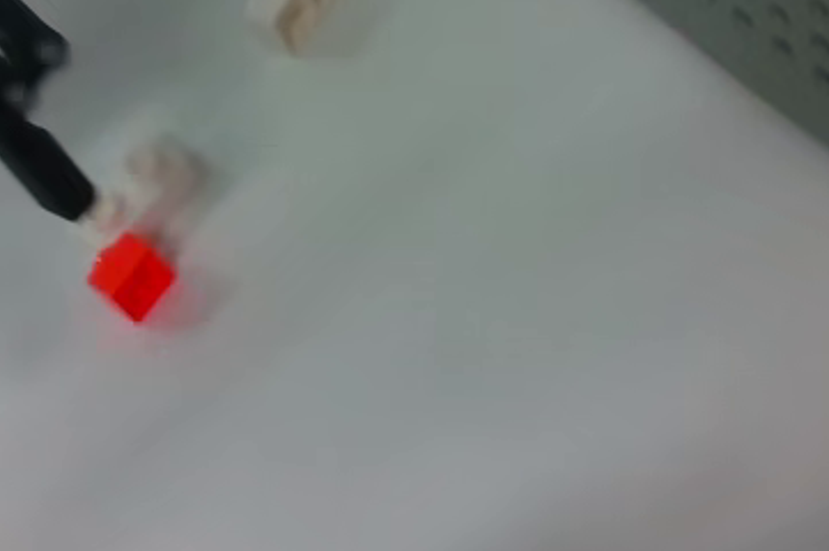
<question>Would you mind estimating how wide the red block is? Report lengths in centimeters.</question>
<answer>1.8 centimetres</answer>
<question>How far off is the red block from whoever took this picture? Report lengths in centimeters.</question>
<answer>32.3 centimetres</answer>
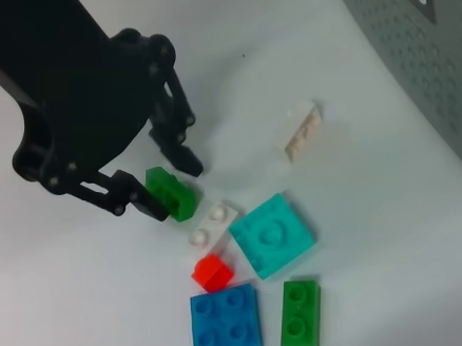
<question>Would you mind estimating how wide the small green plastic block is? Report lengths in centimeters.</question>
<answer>1.6 centimetres</answer>
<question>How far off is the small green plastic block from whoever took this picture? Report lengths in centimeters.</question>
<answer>33.6 centimetres</answer>
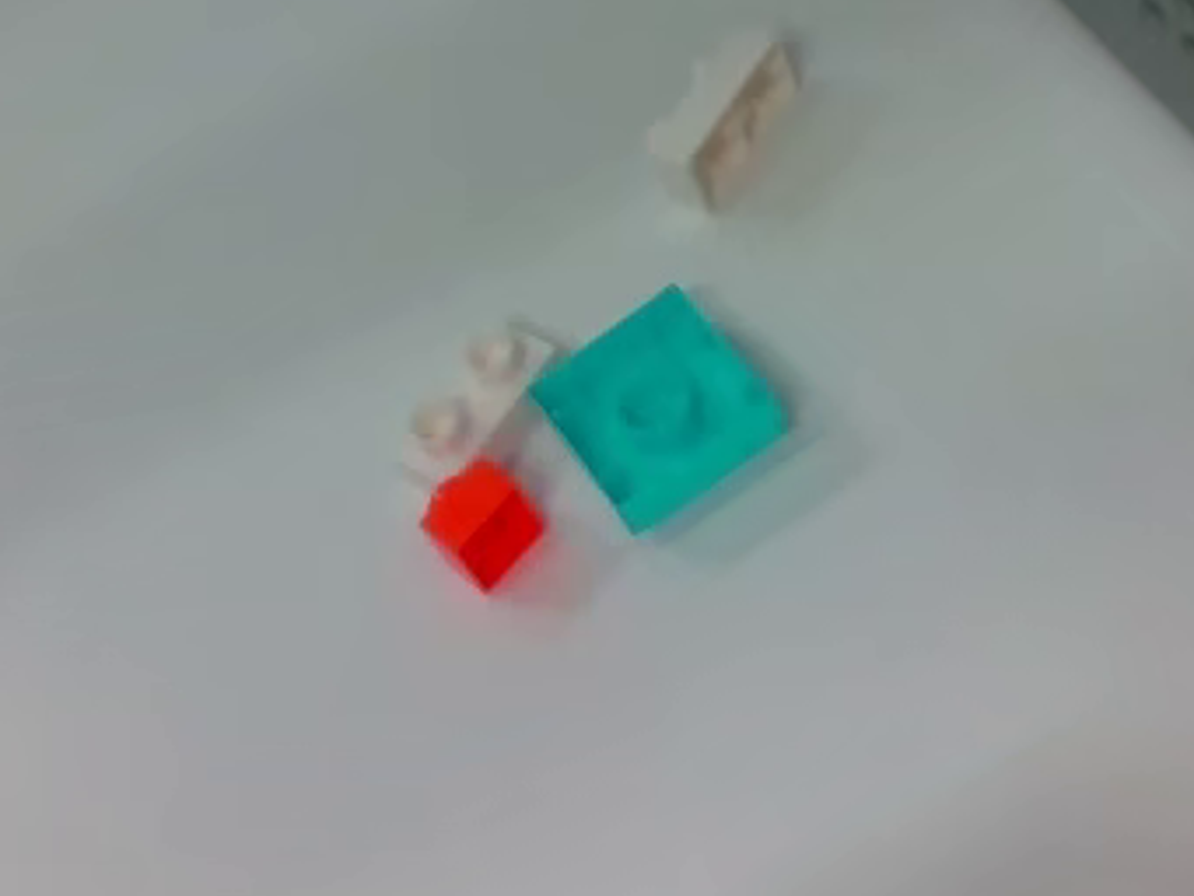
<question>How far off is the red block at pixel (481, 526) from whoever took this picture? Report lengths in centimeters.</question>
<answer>34.2 centimetres</answer>
